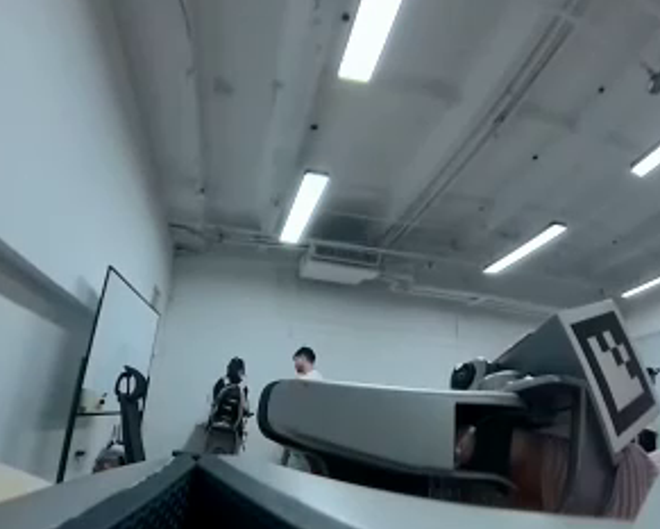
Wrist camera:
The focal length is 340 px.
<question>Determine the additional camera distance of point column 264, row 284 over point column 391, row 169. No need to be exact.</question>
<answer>3 ft</answer>
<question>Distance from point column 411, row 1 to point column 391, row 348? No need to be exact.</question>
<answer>13 ft</answer>
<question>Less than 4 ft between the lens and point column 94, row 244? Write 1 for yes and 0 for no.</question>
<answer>0</answer>
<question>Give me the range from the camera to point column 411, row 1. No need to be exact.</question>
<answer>7 ft</answer>
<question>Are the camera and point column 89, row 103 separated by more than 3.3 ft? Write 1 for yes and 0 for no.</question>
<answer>1</answer>
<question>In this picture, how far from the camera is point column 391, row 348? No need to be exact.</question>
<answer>16 ft</answer>
